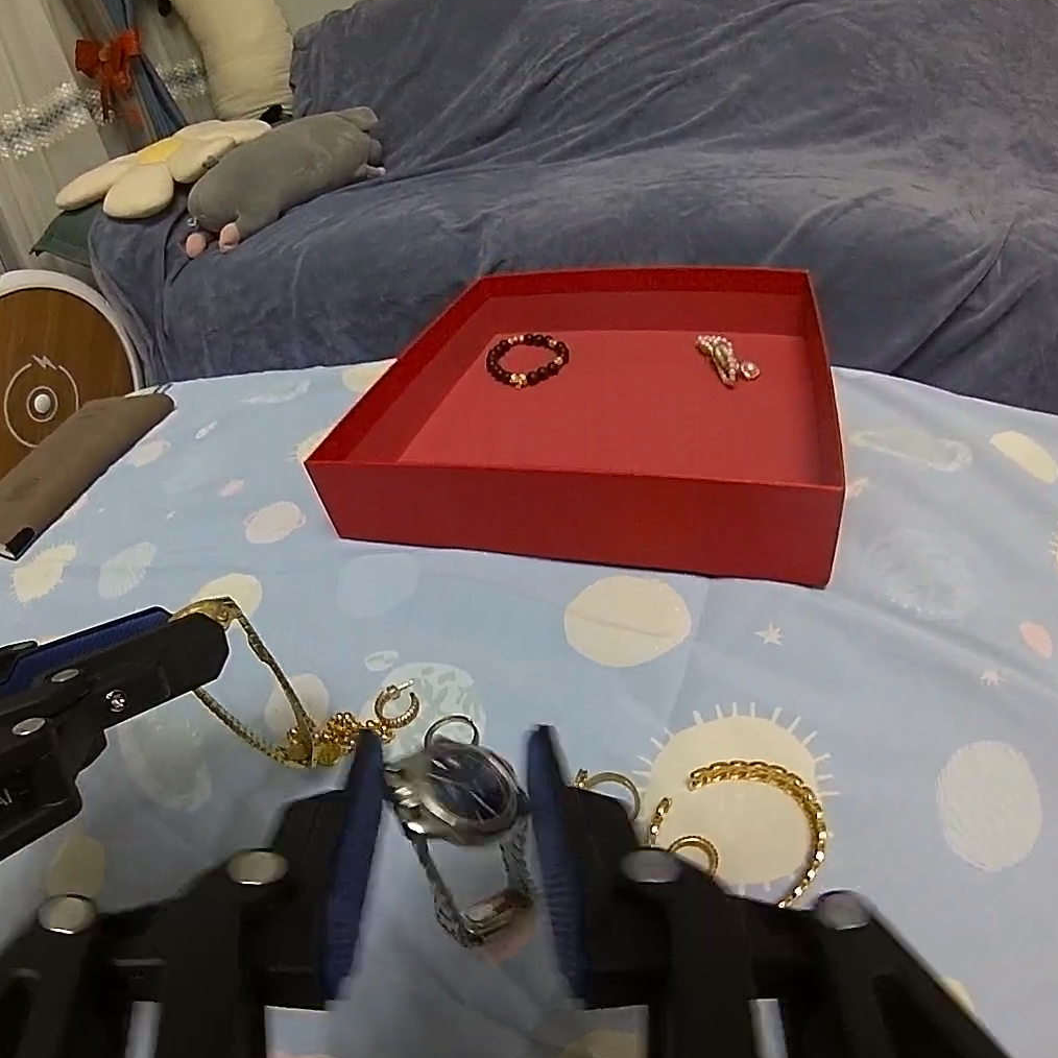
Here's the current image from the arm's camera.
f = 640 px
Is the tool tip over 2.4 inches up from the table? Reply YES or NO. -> YES
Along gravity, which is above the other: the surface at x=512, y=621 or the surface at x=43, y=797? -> It's the surface at x=43, y=797.
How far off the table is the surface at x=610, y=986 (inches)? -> It's 4.5 inches up.
